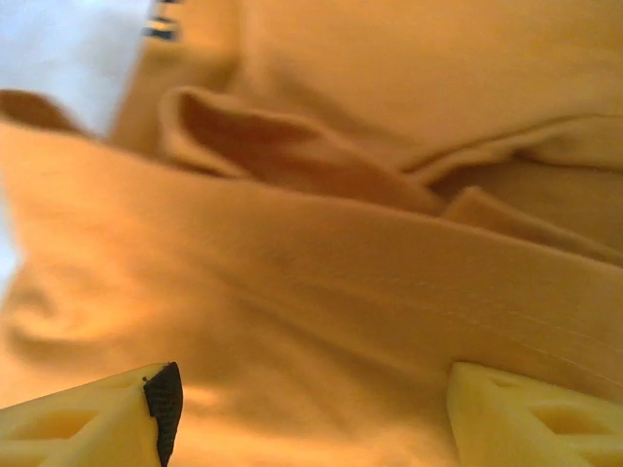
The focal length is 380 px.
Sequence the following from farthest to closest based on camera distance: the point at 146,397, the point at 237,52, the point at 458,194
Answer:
the point at 237,52
the point at 458,194
the point at 146,397

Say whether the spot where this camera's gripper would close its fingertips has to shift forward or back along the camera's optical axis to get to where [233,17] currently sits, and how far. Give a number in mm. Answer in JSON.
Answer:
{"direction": "forward", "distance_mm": 26}

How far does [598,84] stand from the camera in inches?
3.75

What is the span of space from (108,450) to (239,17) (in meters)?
0.118

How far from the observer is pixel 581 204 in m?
0.096

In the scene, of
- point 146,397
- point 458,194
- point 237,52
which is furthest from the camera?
point 237,52

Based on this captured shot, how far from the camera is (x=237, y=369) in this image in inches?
3.89

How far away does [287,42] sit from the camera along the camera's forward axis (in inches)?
4.38

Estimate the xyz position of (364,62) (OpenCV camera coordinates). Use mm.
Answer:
(15, -50, 108)

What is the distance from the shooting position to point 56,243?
10.4 centimetres

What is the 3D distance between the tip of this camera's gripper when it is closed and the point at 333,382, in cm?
0.5

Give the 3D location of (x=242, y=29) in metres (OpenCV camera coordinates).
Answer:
(-0.021, -0.064, 0.117)

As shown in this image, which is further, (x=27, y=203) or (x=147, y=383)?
(x=27, y=203)

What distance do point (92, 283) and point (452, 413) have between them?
10.0cm

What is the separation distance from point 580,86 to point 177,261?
112mm

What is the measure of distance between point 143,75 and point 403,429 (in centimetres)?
13.3

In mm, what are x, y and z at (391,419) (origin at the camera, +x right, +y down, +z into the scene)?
(20, 45, 93)

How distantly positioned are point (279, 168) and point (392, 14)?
5.4cm

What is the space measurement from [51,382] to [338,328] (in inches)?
3.36

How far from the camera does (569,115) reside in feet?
0.313

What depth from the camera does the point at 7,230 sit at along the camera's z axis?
140mm

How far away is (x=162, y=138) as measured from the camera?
12.3 centimetres

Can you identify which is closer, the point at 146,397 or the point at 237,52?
the point at 146,397

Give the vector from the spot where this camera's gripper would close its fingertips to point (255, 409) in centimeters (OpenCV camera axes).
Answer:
(-1.5, 0.9, 0.5)

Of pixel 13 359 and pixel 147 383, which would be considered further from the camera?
pixel 13 359

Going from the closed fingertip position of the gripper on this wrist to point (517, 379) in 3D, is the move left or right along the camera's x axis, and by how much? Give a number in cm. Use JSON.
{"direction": "right", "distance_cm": 4.2}

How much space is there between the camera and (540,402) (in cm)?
7.0
